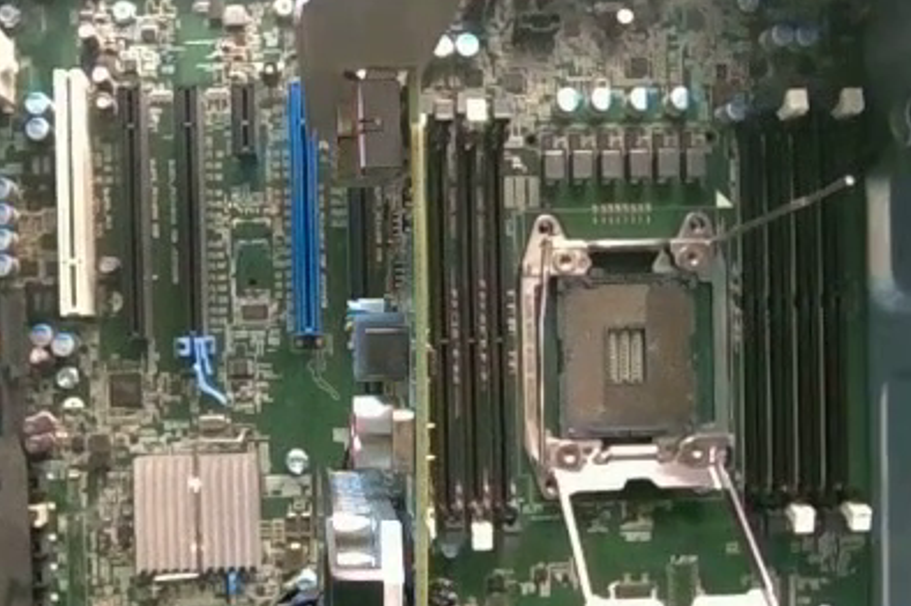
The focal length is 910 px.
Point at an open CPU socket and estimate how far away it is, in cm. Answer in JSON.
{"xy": [623, 348], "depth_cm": 33.2}
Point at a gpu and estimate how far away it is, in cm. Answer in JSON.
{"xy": [368, 600], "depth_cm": 12.1}
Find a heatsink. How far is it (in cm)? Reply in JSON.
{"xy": [195, 505], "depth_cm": 32.8}
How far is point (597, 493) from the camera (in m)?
0.334
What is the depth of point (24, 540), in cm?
30.0
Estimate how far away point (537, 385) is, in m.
0.331
